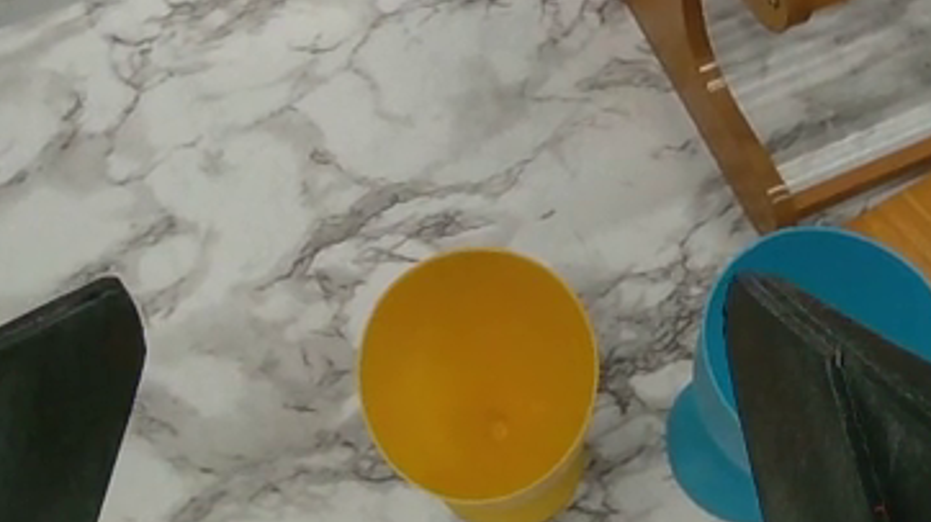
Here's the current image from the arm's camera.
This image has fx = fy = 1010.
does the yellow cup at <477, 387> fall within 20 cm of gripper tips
No.

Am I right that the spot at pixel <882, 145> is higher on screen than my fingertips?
Yes.

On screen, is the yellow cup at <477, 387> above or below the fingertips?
Below.

